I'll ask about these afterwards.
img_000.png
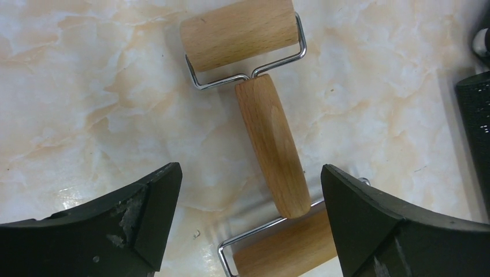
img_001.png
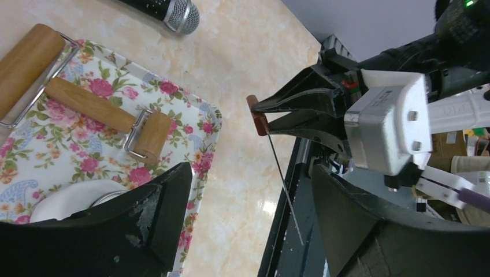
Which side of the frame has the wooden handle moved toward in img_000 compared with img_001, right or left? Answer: right
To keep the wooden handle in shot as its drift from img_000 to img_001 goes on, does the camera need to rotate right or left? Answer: left
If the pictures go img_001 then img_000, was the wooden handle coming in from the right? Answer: no
